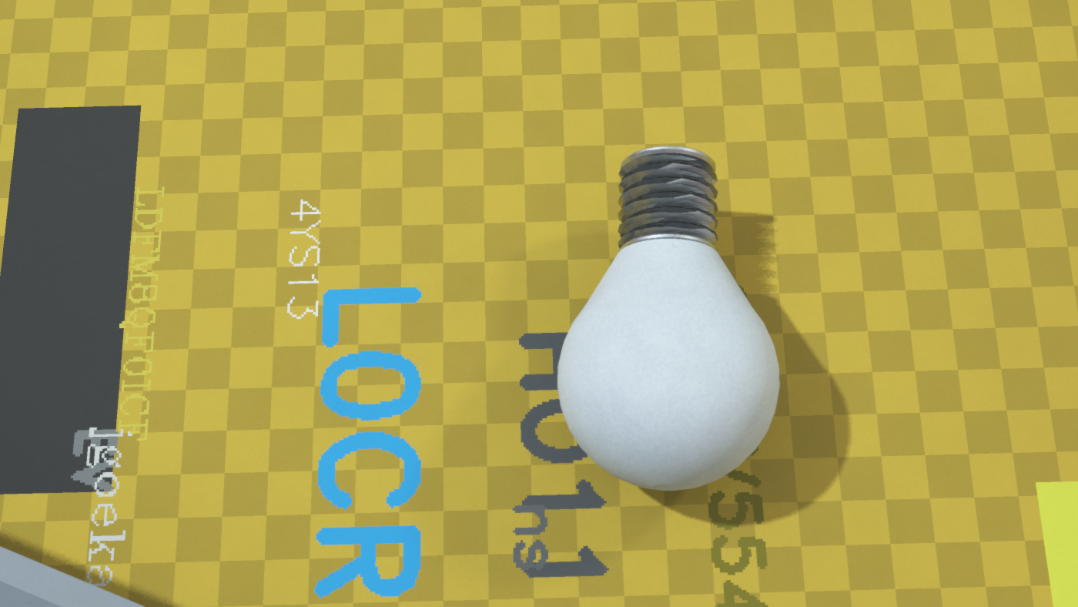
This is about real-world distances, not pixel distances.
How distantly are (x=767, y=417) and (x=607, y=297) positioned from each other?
48mm

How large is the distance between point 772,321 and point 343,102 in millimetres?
138

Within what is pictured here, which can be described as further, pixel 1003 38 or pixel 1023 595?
pixel 1003 38

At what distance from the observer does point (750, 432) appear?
0.330 m

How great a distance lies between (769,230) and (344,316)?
120 mm

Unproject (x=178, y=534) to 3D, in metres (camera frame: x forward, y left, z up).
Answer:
(0.363, 0.094, -0.060)

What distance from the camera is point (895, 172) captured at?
39.5 cm

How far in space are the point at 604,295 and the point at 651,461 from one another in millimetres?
42

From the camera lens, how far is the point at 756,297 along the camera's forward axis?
383 millimetres

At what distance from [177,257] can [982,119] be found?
9.10 inches

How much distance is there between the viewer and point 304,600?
14.06 inches

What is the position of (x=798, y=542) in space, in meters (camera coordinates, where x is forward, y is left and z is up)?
(0.361, -0.067, -0.062)

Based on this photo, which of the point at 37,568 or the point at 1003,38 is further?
the point at 1003,38

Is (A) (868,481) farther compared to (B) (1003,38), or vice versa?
(B) (1003,38)

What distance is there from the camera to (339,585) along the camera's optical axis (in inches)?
14.10

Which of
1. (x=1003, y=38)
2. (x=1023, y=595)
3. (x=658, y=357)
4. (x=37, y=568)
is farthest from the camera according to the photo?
(x=1003, y=38)

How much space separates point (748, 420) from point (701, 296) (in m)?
0.031

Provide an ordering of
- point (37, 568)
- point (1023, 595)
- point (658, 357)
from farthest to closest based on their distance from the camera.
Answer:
point (1023, 595) > point (658, 357) > point (37, 568)

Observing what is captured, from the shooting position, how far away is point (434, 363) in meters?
0.377

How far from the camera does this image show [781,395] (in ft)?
1.226

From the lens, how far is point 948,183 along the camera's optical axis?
1.291ft

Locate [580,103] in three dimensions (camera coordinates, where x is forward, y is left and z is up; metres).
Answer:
(0.403, -0.012, 0.058)

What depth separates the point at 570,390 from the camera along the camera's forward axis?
335mm
